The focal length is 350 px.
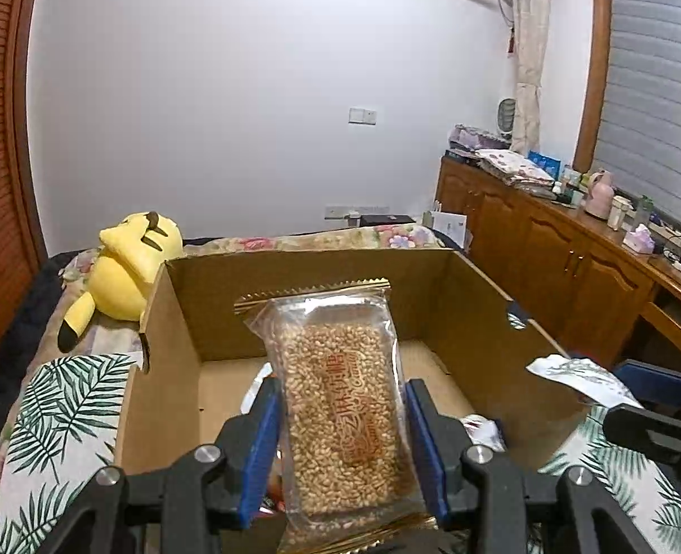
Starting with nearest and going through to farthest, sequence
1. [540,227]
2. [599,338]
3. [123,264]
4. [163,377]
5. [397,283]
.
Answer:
1. [163,377]
2. [397,283]
3. [123,264]
4. [599,338]
5. [540,227]

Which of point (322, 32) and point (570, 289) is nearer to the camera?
point (570, 289)

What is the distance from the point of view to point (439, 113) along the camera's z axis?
199.4 centimetres

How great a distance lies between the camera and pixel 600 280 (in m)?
1.14

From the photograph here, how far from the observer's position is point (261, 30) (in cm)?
144.6

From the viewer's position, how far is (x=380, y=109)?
1.88m

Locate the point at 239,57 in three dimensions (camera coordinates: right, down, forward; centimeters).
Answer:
(-52.7, -115.1, 149.1)

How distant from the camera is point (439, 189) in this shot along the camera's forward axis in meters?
2.23

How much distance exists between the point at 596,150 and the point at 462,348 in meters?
1.89

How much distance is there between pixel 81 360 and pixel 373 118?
6.429ft

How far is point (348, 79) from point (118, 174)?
4.545 feet

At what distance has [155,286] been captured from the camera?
25.2 centimetres

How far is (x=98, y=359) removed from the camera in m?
0.32

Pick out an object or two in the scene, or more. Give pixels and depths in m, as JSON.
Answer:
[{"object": "open cardboard box", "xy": [484, 292], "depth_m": 0.327}, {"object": "grain bar pack", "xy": [340, 410], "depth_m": 0.109}]

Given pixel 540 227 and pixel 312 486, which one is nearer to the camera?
pixel 312 486

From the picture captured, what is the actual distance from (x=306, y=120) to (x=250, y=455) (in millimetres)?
1957

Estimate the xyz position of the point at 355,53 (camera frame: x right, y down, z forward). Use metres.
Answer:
(0.080, -1.266, 1.660)

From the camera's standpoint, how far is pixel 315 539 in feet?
0.29
